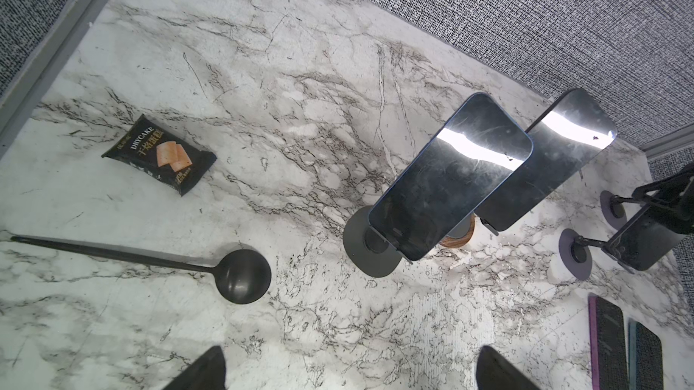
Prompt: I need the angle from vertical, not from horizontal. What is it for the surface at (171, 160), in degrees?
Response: about 85 degrees

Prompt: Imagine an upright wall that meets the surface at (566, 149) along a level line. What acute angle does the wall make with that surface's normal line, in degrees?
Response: about 47 degrees

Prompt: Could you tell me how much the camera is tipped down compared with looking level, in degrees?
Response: about 61 degrees

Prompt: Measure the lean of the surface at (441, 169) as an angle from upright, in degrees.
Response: about 45 degrees

